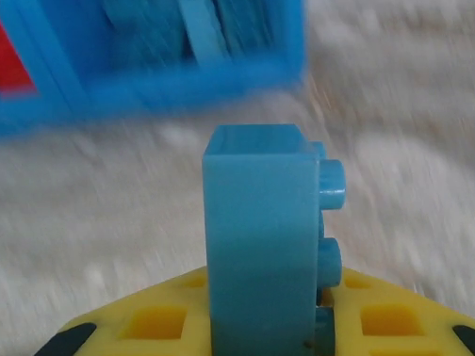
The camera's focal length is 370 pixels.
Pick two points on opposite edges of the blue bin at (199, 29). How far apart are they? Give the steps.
Physical size ≈ 16.3 cm
Edges: (4, 23), (303, 23)
Apparent size = 303 − 4 = 299 px
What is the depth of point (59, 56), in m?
0.211
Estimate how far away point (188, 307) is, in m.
0.069
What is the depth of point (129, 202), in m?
0.268
